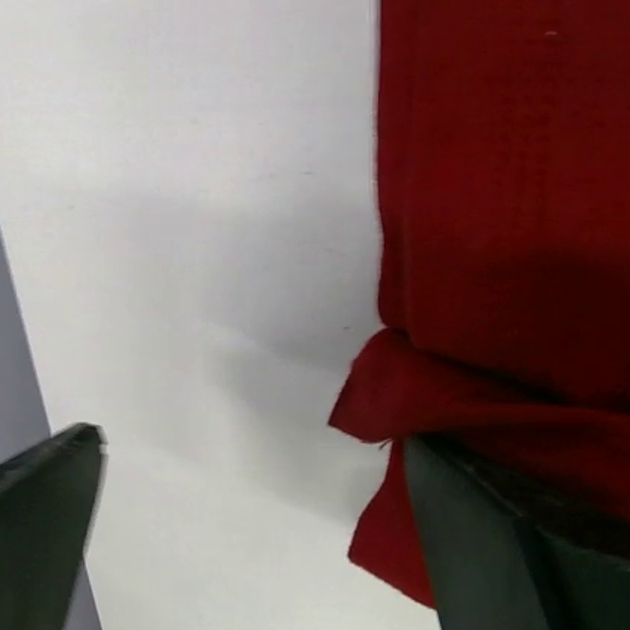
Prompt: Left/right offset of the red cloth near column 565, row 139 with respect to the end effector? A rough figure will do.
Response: The lateral shift required before the jaws line up with the red cloth is 6 cm right.

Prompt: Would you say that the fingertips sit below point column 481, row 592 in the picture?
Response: No.

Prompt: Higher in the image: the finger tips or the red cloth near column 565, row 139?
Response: In the image, the red cloth near column 565, row 139 appears higher than the finger tips.

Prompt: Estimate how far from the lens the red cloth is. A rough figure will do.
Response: The camera sees the red cloth at a depth of 10 cm.

